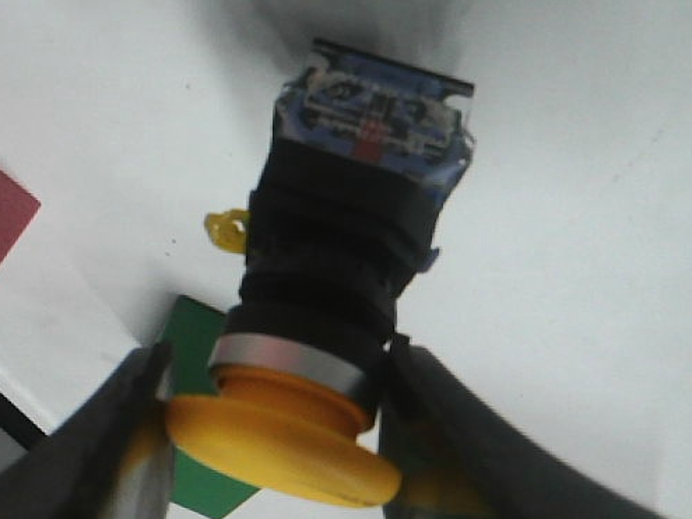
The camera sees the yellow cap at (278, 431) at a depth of 9.3 cm.
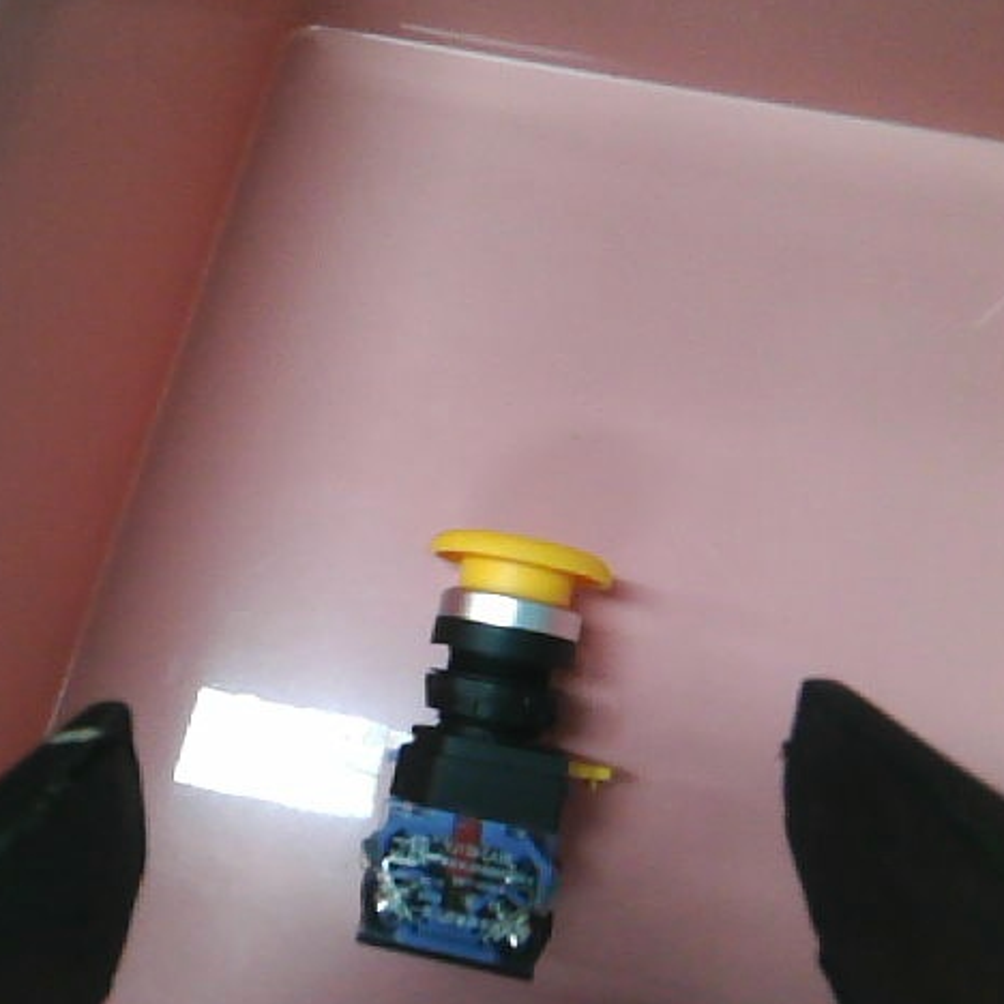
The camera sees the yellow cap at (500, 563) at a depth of 21.3 cm.
